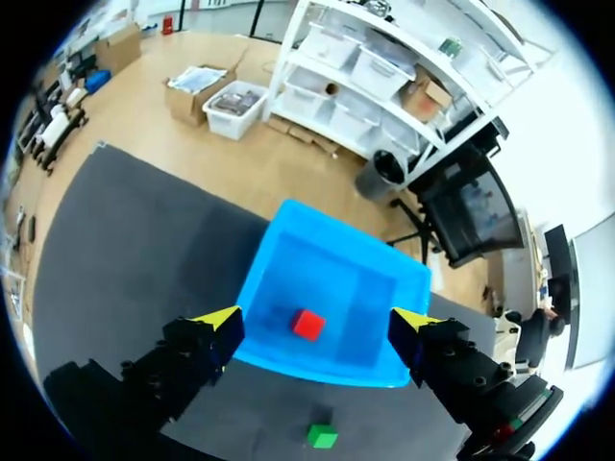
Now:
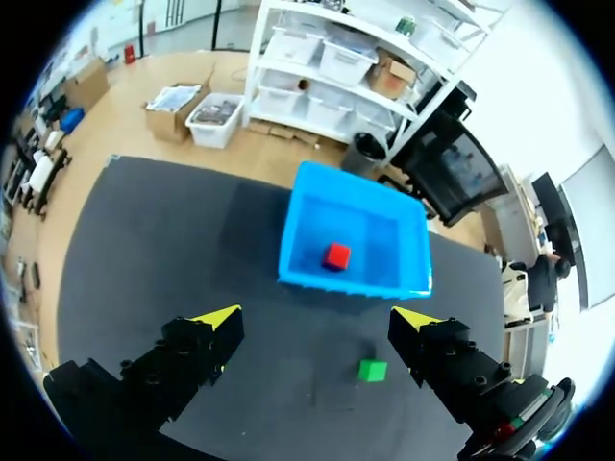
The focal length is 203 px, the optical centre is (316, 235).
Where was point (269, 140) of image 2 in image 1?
[286, 140]
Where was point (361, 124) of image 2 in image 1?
[385, 141]
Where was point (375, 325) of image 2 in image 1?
[337, 393]
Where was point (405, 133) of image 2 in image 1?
[428, 160]
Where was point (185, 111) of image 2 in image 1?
[205, 95]
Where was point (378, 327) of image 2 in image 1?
[339, 396]
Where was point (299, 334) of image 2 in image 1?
[249, 390]
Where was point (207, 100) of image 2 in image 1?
[230, 87]
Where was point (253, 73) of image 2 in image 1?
[281, 67]
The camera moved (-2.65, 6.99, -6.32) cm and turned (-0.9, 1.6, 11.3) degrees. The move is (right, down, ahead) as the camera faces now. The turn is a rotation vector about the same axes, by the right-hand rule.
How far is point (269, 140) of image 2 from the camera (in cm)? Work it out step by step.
Match in image 1: (286, 140)
Lens distortion: too large to triangulate
Estimated depth: about 132.3 cm
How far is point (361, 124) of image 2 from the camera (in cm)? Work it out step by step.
Match in image 1: (385, 141)
Lens distortion: too large to triangulate
Estimated depth: about 119.5 cm
